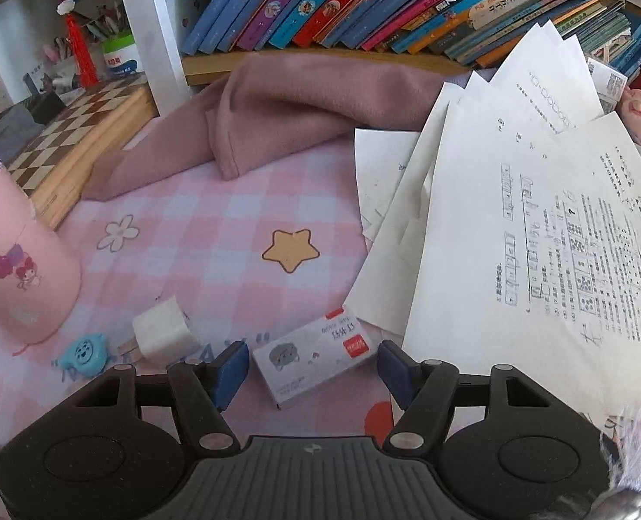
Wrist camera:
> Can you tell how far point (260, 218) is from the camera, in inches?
About 8.7 in from the camera.
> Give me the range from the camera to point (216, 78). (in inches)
Approximately 12.3 in.
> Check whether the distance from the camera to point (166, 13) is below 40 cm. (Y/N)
Y
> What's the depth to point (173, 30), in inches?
I'd say 10.9 in.
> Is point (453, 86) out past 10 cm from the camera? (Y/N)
Y
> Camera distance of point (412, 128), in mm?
The camera is 229 mm from point (412, 128).
